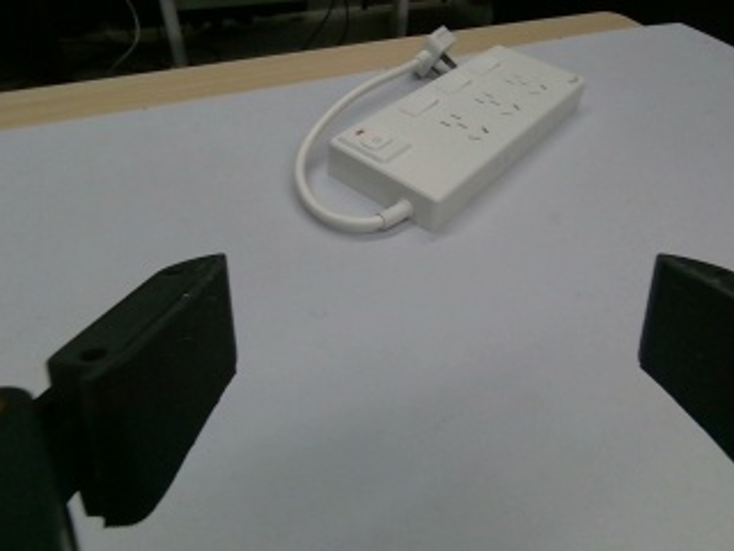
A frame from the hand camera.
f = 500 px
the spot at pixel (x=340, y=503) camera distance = 19.1 centimeters
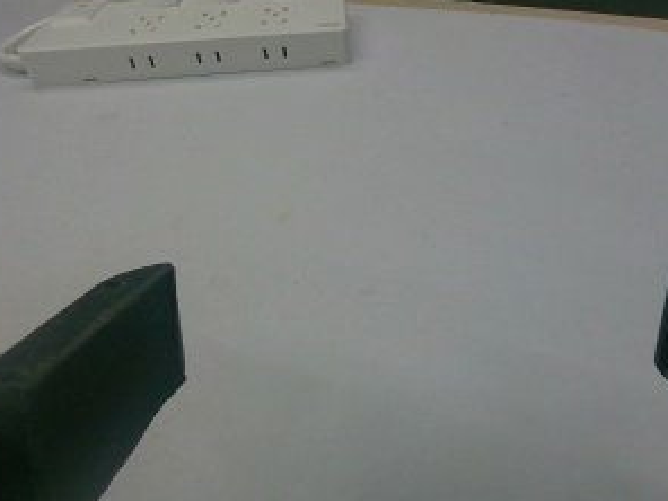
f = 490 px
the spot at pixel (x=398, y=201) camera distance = 22.2 centimeters
